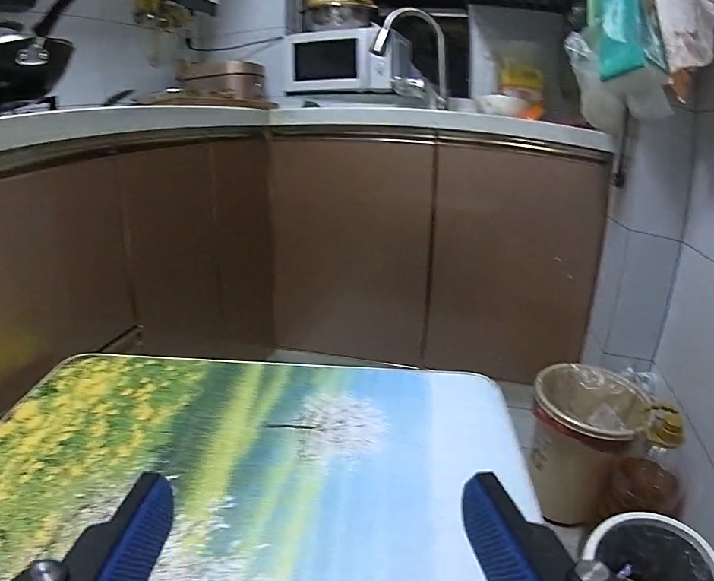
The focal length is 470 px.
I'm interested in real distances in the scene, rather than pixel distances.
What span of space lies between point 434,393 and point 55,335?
0.531 metres

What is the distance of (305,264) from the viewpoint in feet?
4.321

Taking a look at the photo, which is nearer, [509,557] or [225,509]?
[509,557]

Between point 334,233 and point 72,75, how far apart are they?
943 mm

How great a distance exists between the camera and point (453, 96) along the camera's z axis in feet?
5.269

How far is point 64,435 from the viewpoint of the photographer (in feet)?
1.346

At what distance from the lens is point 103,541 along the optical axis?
0.072 meters

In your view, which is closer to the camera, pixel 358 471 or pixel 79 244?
pixel 358 471

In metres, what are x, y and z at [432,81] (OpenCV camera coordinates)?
(0.300, -0.810, 1.663)

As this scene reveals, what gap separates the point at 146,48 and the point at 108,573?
1.781 m

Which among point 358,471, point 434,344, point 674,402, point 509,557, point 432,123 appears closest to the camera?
point 509,557

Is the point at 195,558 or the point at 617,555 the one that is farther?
the point at 617,555

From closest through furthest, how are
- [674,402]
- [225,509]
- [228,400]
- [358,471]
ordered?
[225,509] → [358,471] → [228,400] → [674,402]

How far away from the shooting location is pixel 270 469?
39.1 cm

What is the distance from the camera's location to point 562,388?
0.961m

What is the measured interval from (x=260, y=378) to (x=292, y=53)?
151.1 centimetres

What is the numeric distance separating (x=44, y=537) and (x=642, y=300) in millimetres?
1148

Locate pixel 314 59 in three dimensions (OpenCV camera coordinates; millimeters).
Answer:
(-146, -888, 1627)

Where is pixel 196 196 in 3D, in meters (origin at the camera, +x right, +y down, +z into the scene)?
(-0.329, -0.202, 0.919)

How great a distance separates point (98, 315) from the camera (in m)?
0.665

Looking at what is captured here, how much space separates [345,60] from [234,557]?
1672mm

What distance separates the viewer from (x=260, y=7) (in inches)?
63.07

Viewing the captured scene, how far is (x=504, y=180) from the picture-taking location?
1108 millimetres
